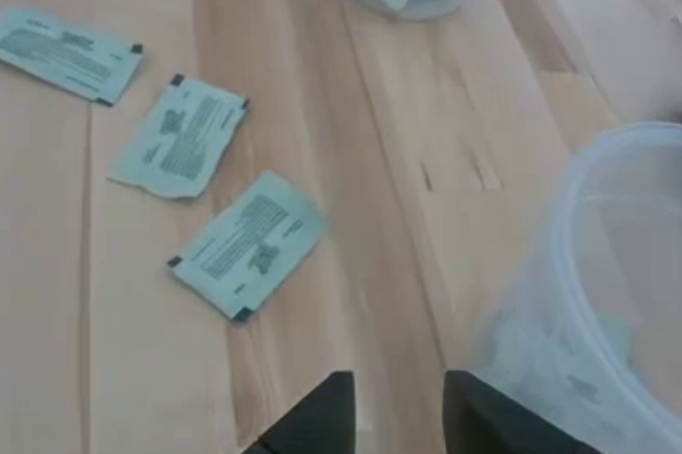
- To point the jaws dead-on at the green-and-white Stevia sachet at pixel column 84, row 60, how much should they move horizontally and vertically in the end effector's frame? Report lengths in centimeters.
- Move the gripper 12.2 cm to the left and 6.6 cm up.
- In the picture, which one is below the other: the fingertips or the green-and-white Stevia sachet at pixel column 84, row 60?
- In the picture, the fingertips are below the green-and-white Stevia sachet at pixel column 84, row 60.
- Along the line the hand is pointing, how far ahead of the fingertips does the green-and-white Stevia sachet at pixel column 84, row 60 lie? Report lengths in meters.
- Looks like 0.160 m.
